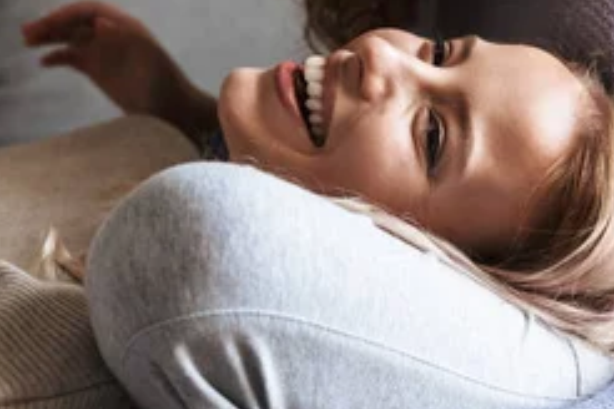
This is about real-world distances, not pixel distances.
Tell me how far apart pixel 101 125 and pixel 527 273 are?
58 cm

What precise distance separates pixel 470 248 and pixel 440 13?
394 millimetres

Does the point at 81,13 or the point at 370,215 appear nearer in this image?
the point at 370,215

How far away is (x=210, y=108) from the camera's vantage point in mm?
1459

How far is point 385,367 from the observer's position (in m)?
0.79

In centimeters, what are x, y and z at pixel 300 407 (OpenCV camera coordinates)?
(0, 11, 79)

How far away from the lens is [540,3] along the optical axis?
3.74ft

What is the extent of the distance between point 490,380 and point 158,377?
7.6 inches

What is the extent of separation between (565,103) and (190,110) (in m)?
0.55

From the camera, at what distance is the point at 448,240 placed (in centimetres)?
100

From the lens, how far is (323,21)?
4.74 feet

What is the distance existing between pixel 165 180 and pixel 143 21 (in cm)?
83

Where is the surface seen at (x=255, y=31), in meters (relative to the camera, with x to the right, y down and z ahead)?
(-0.06, -0.20, 1.64)

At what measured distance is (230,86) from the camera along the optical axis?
3.57 feet

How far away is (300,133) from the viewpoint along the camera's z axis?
1037 millimetres

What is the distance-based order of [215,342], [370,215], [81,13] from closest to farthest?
[215,342], [370,215], [81,13]

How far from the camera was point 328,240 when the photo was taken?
0.78 meters

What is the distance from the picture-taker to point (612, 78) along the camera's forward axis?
3.42 feet

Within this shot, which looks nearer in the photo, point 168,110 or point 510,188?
point 510,188

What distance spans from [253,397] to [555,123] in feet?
1.09

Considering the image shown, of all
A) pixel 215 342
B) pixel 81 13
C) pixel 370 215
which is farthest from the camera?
pixel 81 13

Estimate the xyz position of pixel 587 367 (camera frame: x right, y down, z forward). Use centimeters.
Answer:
(18, 10, 90)
